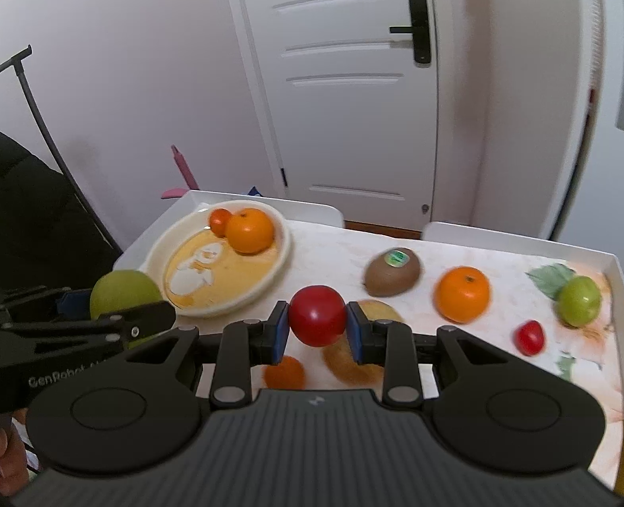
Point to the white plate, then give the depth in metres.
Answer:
(153,252), 0.364 metres

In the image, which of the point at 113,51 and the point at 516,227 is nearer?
the point at 516,227

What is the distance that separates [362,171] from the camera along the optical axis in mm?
1287

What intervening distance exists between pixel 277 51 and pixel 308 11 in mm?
225

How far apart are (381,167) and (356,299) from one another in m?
1.049

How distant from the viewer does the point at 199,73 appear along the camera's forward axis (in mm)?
896

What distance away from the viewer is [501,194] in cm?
63.1

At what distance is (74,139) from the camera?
561 mm

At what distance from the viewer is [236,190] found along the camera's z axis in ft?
4.197

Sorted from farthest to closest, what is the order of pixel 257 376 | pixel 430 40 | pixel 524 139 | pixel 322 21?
pixel 322 21 > pixel 430 40 > pixel 524 139 > pixel 257 376

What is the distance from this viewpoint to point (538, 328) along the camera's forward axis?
0.692ft

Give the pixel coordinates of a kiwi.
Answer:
[393,272]

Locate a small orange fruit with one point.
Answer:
(284, 374)

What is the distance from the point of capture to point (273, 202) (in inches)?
15.83

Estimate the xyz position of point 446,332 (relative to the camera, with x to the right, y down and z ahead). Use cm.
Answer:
(4.4, 2.6, 8.8)

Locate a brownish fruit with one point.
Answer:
(348, 361)

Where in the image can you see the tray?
(613, 264)

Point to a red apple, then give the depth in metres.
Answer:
(317, 321), 0.131 metres

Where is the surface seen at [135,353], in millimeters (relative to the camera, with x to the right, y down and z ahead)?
(-51, 29, 71)

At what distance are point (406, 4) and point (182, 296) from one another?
1074 millimetres

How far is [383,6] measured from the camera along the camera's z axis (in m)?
0.735

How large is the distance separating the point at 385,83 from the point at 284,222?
897 millimetres

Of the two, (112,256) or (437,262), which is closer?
(437,262)
